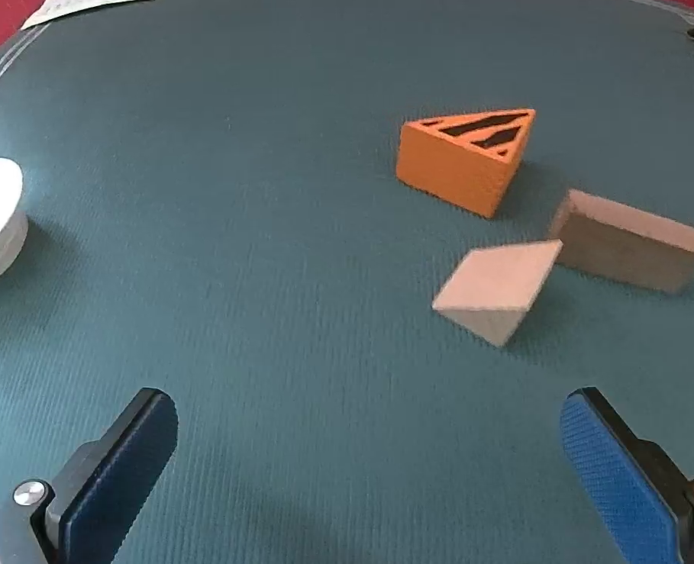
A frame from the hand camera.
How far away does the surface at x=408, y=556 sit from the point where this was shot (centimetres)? 11 centimetres.
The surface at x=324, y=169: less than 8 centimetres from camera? Nope.
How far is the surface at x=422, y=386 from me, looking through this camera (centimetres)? 14 centimetres.
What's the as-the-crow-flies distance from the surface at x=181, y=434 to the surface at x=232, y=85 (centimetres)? 18 centimetres.
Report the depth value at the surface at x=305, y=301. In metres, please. 0.16 metres.
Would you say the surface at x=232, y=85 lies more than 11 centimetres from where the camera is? Yep.
